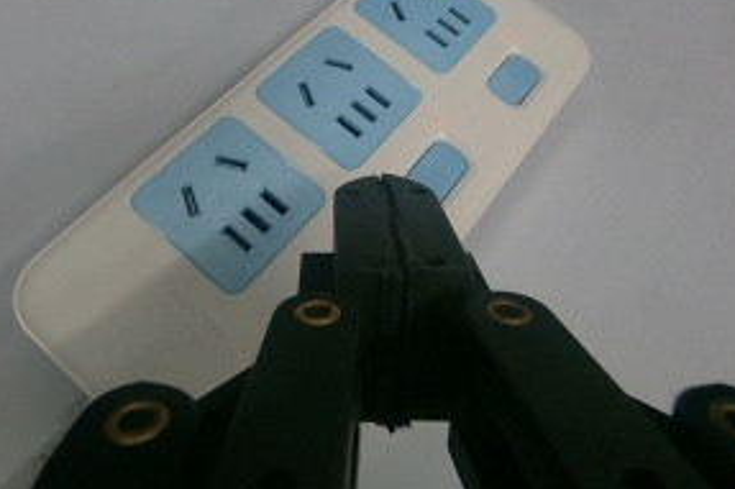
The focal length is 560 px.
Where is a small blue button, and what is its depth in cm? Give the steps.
Position in the image: (439, 170)
Edge pixels: (423, 155), (456, 183)
Size in the image = √((456 − 423)² + (183 − 155)²) = 43 px
Actual size ≈ 1.1 cm
Depth = focal length × actual size ÷ size in the image = 560 × 1.1 ÷ 43 = 14.3 cm
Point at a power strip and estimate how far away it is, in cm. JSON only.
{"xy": [416, 88], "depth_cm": 15.4}
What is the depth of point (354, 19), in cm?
16.1
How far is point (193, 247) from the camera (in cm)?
12.6
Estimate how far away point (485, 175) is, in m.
0.148
